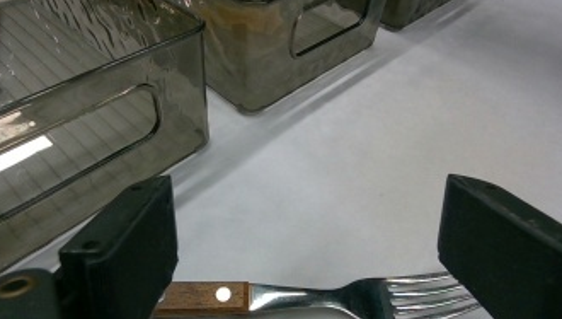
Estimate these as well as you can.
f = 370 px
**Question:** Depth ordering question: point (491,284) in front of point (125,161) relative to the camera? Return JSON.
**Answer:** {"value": true}

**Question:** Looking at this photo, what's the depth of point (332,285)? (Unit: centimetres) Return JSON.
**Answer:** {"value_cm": 17.1}

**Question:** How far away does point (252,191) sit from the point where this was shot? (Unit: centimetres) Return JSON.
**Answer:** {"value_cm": 20.4}

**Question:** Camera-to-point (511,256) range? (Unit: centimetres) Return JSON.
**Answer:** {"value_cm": 7.5}

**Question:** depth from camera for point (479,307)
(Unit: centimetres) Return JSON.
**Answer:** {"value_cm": 16.9}

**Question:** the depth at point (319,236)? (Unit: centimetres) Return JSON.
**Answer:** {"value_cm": 18.8}

